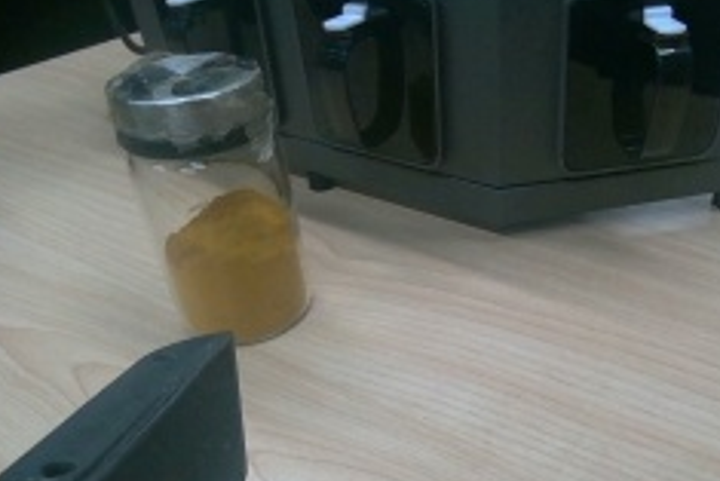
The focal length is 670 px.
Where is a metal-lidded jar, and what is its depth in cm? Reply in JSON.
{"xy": [212, 197], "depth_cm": 24.8}
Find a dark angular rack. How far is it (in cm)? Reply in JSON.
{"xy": [500, 44], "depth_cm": 28.4}
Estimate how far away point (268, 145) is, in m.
0.253
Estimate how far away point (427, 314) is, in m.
0.303
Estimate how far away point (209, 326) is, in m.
0.283
